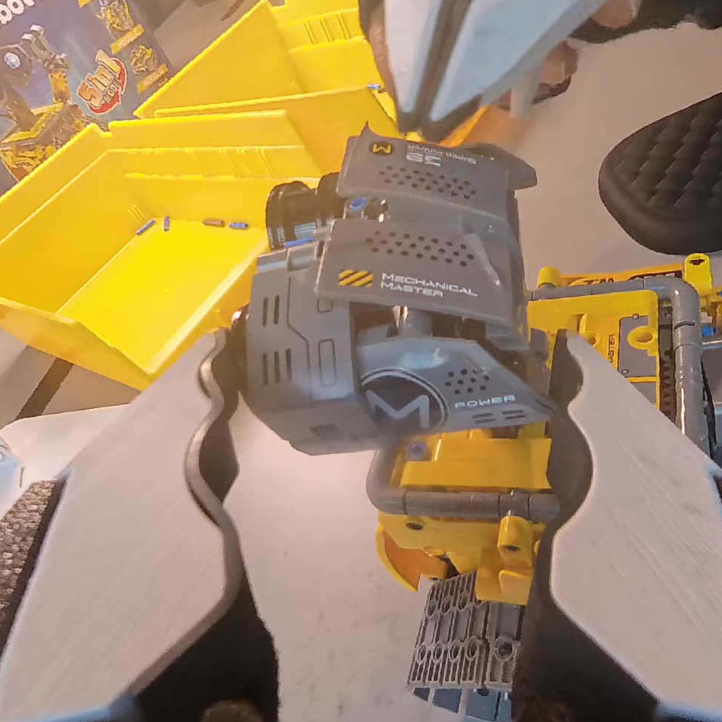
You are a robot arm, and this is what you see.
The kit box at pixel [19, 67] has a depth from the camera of 0.621 metres.
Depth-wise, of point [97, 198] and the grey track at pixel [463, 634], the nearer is the grey track at pixel [463, 634].
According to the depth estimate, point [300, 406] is 0.127 metres from the camera.
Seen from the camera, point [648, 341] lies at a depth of 0.175 metres.
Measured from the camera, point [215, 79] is 0.640 metres away.
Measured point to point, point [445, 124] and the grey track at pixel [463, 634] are 0.146 metres apart.
